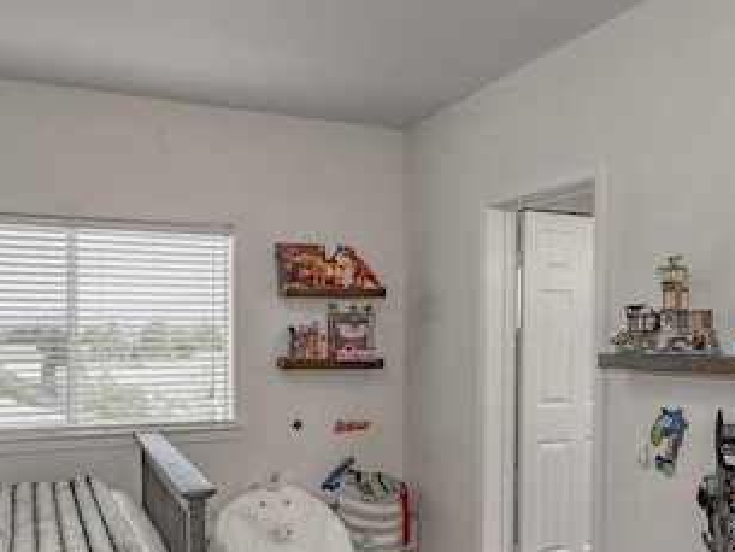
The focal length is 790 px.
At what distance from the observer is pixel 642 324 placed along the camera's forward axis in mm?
2686

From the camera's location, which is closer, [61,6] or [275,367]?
[61,6]

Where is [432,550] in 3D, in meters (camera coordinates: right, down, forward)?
(0.36, 1.50, 4.18)

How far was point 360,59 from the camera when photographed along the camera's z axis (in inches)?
140

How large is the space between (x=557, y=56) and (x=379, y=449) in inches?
91.0

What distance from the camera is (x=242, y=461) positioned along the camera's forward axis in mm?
4173

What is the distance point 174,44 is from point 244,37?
0.31 meters

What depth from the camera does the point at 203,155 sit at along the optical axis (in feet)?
13.9

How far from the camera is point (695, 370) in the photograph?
2371mm

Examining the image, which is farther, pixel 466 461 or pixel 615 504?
pixel 466 461

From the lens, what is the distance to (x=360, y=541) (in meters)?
4.02

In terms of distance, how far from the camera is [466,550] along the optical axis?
152 inches

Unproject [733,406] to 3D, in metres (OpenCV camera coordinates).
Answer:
(1.16, 0.41, 2.46)

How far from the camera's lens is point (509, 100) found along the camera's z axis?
371 centimetres

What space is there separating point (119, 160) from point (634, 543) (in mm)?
2974

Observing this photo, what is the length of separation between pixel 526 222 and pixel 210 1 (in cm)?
172

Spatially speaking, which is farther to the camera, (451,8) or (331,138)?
(331,138)

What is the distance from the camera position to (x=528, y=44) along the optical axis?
336 centimetres

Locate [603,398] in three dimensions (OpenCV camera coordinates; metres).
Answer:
(0.91, 0.48, 3.01)

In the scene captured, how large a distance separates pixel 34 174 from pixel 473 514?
2674mm

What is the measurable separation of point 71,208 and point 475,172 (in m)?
1.98
